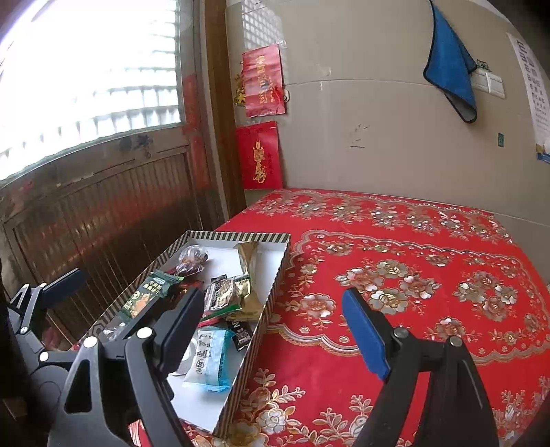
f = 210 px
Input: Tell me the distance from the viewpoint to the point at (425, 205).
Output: roughly 52.9 cm
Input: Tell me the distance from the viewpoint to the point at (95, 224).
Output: roughly 39.3 cm
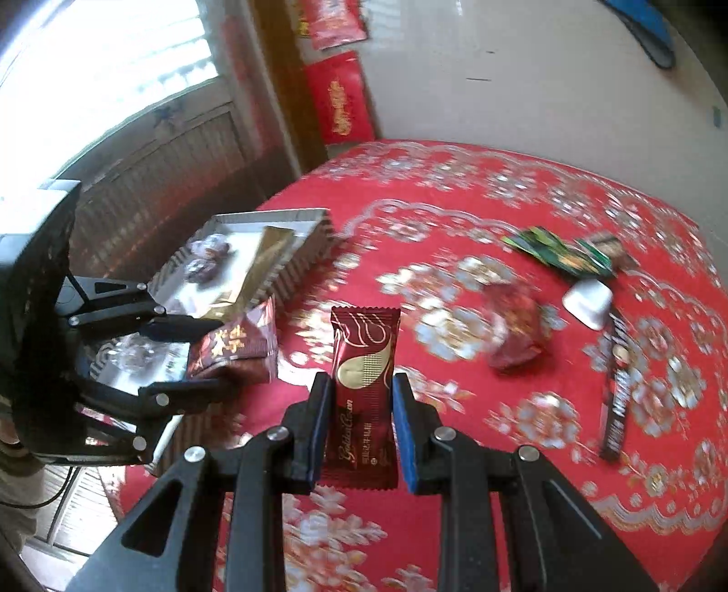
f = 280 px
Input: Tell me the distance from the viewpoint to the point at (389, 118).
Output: roughly 56.9 cm
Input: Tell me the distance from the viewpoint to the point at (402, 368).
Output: roughly 20.7 cm
